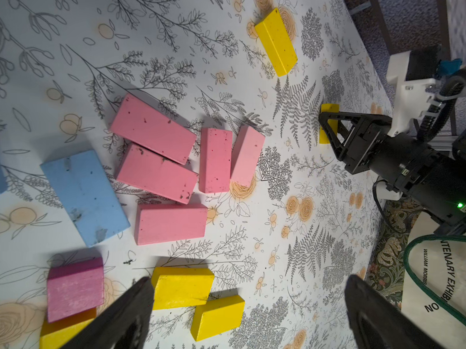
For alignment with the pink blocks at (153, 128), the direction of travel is left.
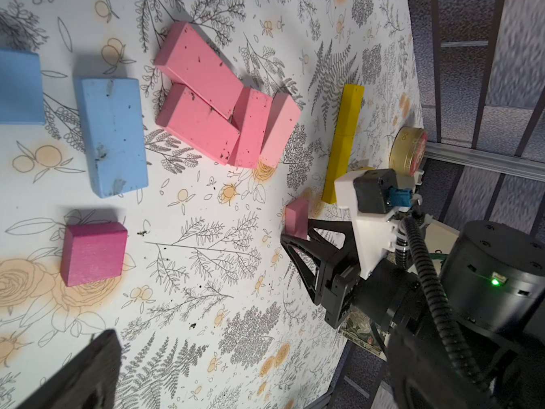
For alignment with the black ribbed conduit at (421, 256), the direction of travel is right.
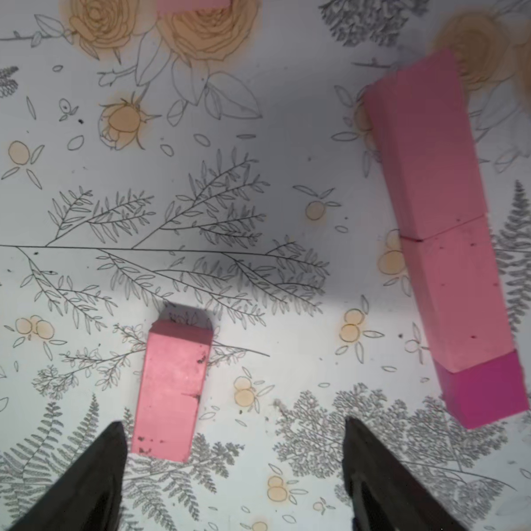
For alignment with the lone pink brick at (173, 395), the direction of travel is left.
